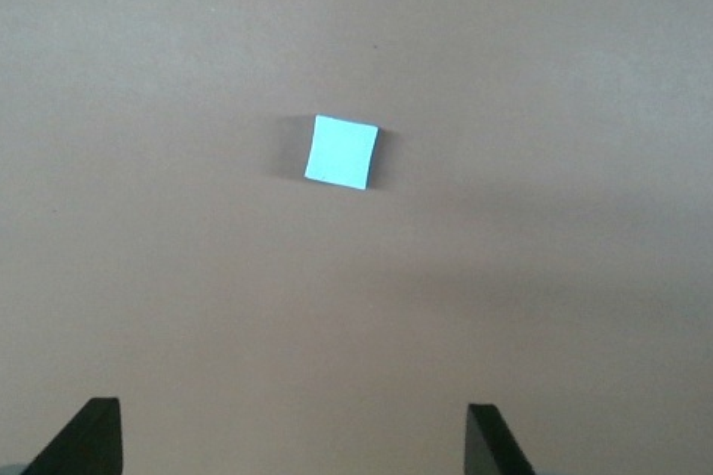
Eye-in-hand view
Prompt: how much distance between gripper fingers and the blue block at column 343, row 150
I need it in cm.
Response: 40.4 centimeters

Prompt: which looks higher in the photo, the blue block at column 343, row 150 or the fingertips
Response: the blue block at column 343, row 150

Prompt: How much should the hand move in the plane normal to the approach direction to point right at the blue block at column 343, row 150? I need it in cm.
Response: right by 2.1 centimeters and up by 8.9 centimeters

